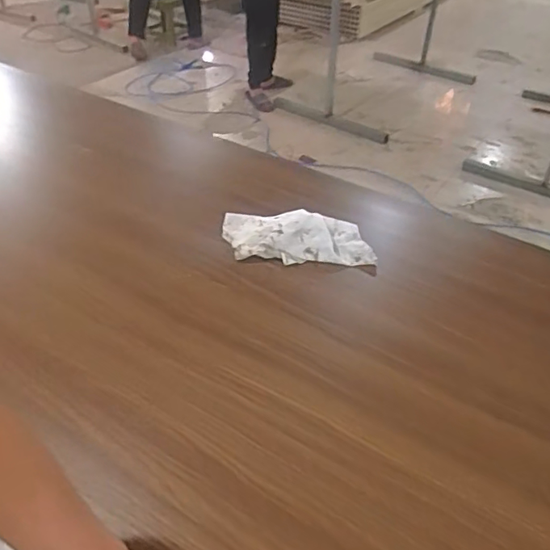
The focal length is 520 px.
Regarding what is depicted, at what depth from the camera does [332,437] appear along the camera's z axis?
0.584m

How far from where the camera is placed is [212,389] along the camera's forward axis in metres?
0.626

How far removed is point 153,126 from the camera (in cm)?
114.9

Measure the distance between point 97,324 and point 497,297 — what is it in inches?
22.36

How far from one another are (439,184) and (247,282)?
2.016 m

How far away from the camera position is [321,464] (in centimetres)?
55.8

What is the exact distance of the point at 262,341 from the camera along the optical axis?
68.5 cm

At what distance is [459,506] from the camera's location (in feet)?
1.712

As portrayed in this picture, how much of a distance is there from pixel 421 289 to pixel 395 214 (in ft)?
0.603

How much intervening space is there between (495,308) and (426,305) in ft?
0.317

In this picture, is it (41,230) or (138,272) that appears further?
(41,230)

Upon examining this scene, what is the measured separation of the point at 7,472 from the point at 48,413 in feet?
0.910

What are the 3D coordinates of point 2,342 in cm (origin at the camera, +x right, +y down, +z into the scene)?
(-36.9, 9.1, 69.9)

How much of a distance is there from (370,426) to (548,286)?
0.379 meters

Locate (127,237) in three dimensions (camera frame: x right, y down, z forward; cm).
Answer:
(-24.5, -6.3, 85.7)

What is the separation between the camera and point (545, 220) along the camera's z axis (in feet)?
7.801

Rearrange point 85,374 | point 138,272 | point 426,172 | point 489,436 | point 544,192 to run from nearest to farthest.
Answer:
point 489,436 → point 85,374 → point 138,272 → point 544,192 → point 426,172

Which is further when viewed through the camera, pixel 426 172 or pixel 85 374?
pixel 426 172

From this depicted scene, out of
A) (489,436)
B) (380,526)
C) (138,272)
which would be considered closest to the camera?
(380,526)

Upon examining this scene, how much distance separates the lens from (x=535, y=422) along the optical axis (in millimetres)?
596

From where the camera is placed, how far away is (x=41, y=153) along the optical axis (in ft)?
3.605

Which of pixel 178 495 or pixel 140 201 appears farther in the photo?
pixel 140 201

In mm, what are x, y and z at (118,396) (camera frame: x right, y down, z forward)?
(-186, 144, 615)
